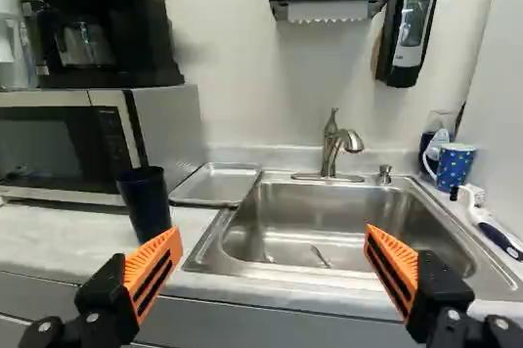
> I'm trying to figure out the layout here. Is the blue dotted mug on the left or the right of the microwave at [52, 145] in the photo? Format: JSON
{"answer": "right"}
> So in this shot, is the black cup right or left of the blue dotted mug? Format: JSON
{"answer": "left"}
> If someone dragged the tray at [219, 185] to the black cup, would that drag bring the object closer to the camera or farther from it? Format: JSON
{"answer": "closer"}
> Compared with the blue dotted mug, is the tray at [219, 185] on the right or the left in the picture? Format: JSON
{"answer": "left"}
